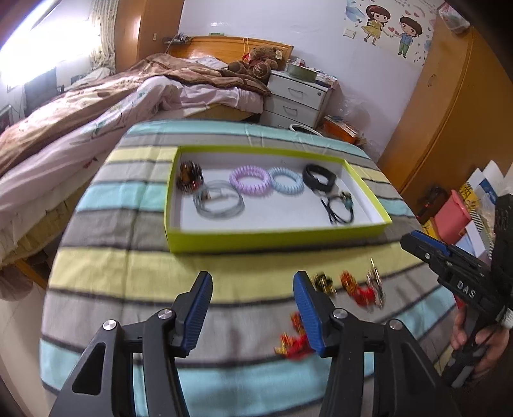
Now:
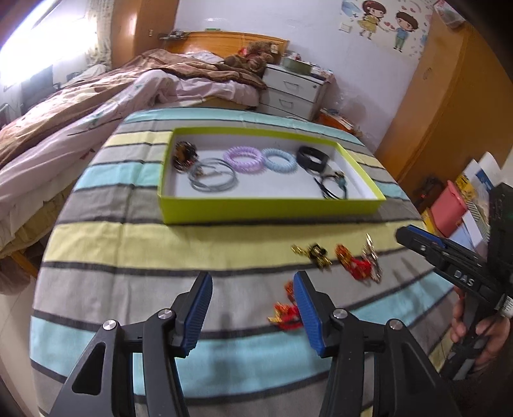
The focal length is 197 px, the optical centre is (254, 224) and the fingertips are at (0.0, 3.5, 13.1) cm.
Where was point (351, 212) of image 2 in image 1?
[357, 235]
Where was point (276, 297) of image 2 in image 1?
[283, 327]
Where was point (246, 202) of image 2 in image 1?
[252, 230]
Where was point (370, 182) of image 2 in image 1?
[377, 203]
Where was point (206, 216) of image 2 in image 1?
[213, 245]
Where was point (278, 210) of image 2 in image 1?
[285, 240]
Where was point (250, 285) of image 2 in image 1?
[258, 318]
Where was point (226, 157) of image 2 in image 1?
[232, 178]
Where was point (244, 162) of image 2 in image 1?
[251, 184]
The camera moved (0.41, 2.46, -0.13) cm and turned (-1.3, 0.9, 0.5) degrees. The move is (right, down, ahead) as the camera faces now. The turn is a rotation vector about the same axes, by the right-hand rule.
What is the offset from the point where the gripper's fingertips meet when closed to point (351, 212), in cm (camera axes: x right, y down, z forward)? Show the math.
Match in image 1: (357, 235)
Lens distortion: too large to triangulate
Estimated depth ≈ 23.0 cm
Right of the camera ≈ 12.4 cm
Down from the camera ≈ -1.6 cm
Offset = (right, down, depth) - fingertips = (12.4, -1.6, 23.0) - (0.0, 3.5, 13.1) = (12.4, -5.1, 9.9) cm
Between the fingers? no
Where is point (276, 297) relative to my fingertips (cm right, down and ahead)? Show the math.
Match in image 1: (283, 327)
Lens distortion: too large to triangulate
Estimated depth ≈ 15.5 cm
Right of the camera ≈ 1.8 cm
Down from the camera ≈ 6.0 cm
Offset = (right, down, depth) - fingertips = (1.8, 6.0, 15.5) - (0.0, 3.5, 13.1) = (1.8, 2.5, 2.4) cm
Between the fingers? no
